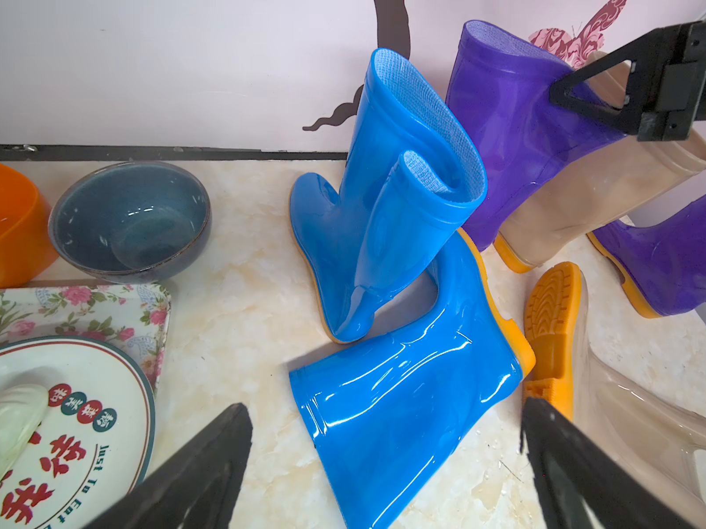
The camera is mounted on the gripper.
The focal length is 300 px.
Of point [630, 106] and the plate at [103, 389], which is a longer way from the camera? the plate at [103, 389]
Distance of the upright beige boot at [588, 192] from the lens? A rough figure will do. 33 centimetres
Work out how far the plate at [103, 389] is from the upright beige boot at [588, 192]. A rough figure will do. 56 centimetres
How much distance lies between point [412, 422] and point [313, 315], point to point? A rough figure will do. 17 centimetres
Point [587, 257]: how much farther than point [348, 512]? A rough figure will do. 24 centimetres
How far away from the viewer does point [313, 315] sit? A rough figure will do. 39 centimetres
